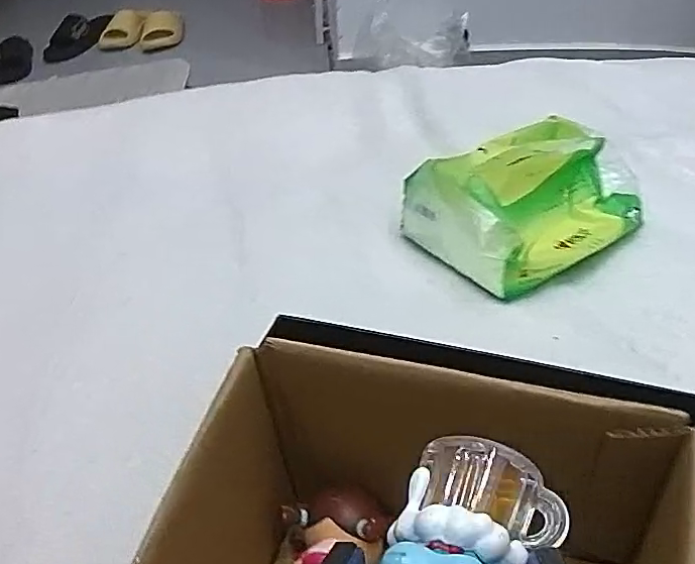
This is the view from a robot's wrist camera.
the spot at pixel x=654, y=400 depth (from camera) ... 298 millimeters
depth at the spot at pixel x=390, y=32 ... 1373 millimeters
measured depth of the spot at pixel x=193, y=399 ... 365 millimeters
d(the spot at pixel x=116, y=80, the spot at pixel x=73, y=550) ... 1545 millimeters
